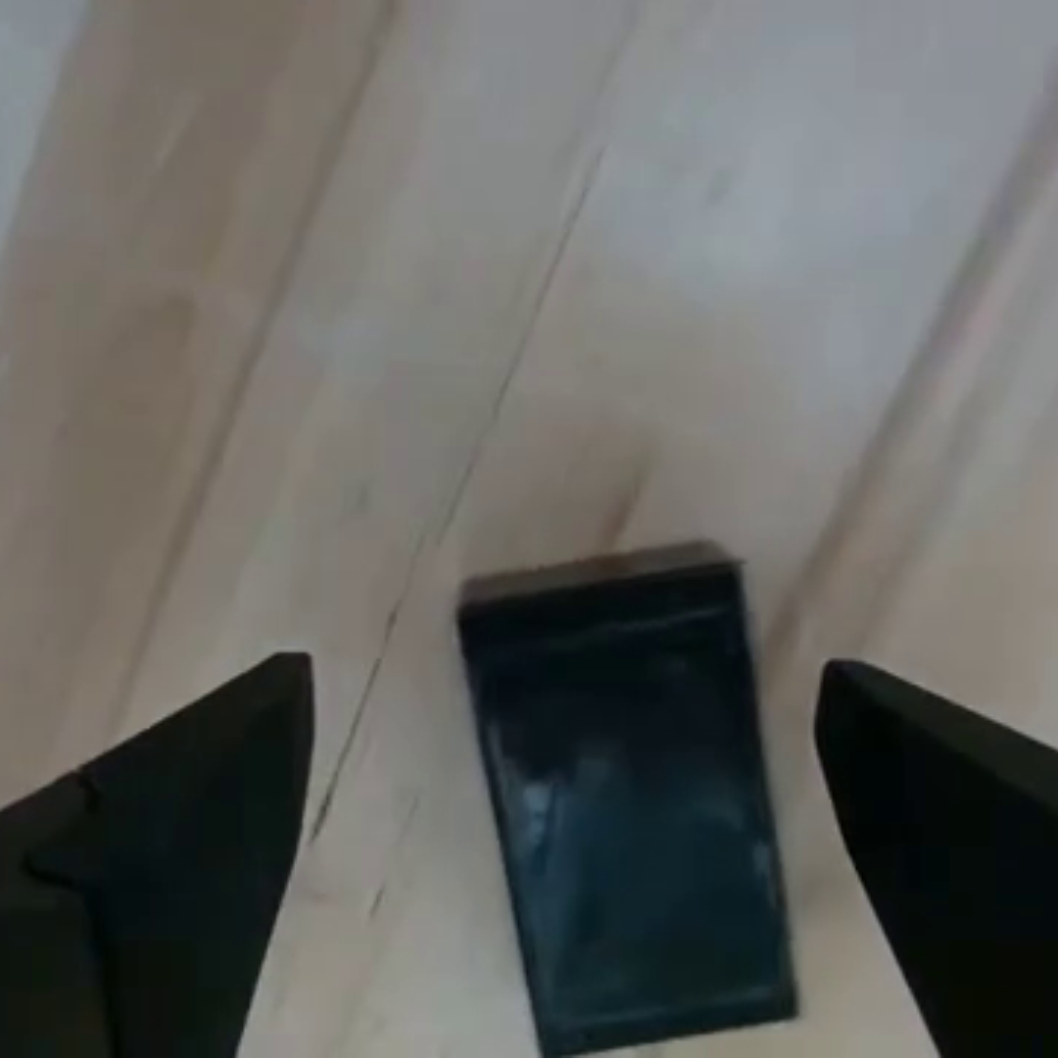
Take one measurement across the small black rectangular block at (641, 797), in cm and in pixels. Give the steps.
True size ≈ 3.4 cm
Edge pixels: (496, 822), (766, 777)
Size in the image = √((766 - 496)² + (822 - 777)²) = 274 px
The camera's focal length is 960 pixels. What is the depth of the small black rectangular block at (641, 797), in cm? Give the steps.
Depth = focal length · true size / size in the image = 960 · 3.4 / 274 = 11.9 cm
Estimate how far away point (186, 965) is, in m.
0.072
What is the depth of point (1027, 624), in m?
0.130
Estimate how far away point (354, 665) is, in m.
0.131
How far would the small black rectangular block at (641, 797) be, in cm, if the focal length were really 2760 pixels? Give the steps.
Depth = focal length · true size / size in the image = 2760 · 3.4 / 274 = 34.2 cm
